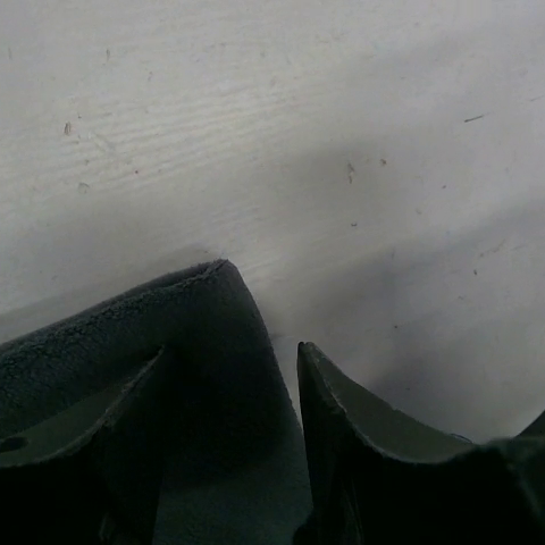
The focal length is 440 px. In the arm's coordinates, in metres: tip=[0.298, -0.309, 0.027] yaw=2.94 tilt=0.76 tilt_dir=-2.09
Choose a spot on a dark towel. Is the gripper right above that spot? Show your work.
Dark towel: pixel (236, 476)
Where the gripper would land: (234, 344)
Gap right in the picture ≈ 0.001 m
Gap up in the picture ≈ -0.052 m
Picture right, in the arm's axes = (cos(yaw), sin(yaw)) = (cos(2.94), sin(2.94)) = (-0.980, 0.200)
Picture up, in the arm's axes = (-sin(yaw), cos(yaw)) = (-0.200, -0.980)
Move = gap right × picture right + gap up × picture up = 0.001 × (-0.980, 0.200) + (-0.052) × (-0.200, -0.980) = (0.009, 0.051) m
Goal = tip + move = (0.298, -0.309) + (0.009, 0.051) = (0.307, -0.258) m
Distance to move = √(0.009² + 0.051²) = 0.052 m
Lined up (within 0.02 m)? 0.052 ≥ 0.02, so no
